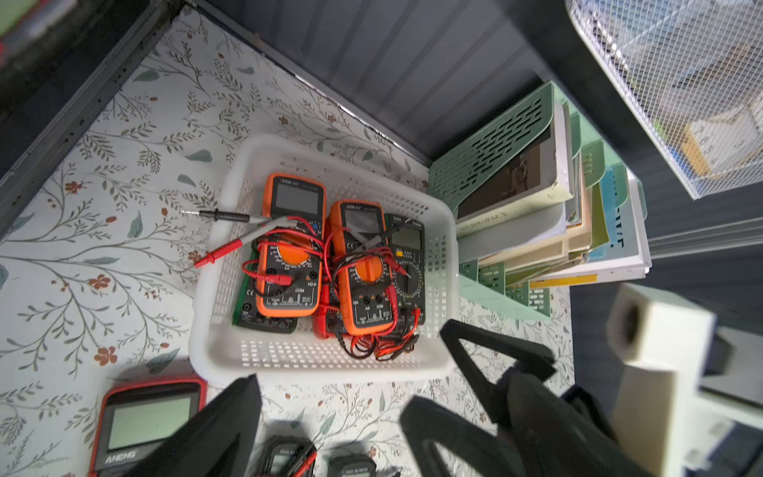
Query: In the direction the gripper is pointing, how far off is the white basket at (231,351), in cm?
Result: Close to 14.8cm.
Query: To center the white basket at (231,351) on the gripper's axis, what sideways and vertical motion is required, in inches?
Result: Move 6.5in left and 5.9in down.
